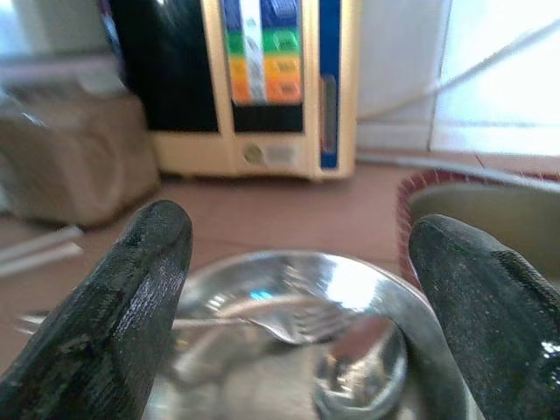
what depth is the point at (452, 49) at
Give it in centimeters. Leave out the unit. 42.7
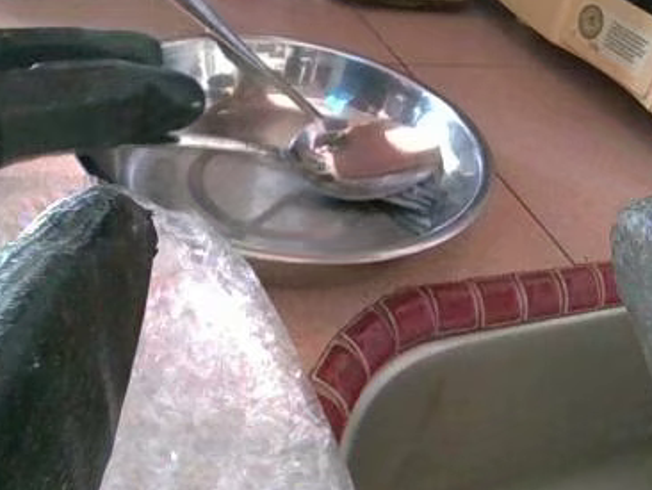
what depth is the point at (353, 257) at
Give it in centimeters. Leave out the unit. 23.7
